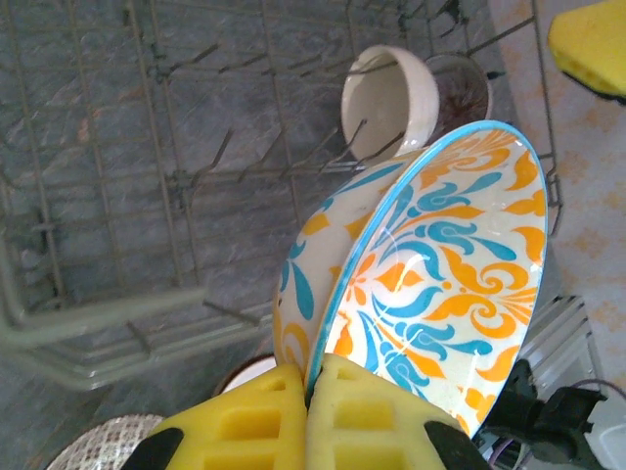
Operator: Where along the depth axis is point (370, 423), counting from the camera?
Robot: roughly 0.072 meters
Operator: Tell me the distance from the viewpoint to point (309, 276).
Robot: roughly 0.091 meters
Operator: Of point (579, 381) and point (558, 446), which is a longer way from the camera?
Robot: point (579, 381)
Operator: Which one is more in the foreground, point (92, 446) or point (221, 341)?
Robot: point (221, 341)
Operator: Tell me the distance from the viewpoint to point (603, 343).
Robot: roughly 0.725 meters
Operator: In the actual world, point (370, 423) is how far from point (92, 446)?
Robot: roughly 0.309 meters
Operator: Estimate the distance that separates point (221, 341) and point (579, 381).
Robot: roughly 0.759 meters
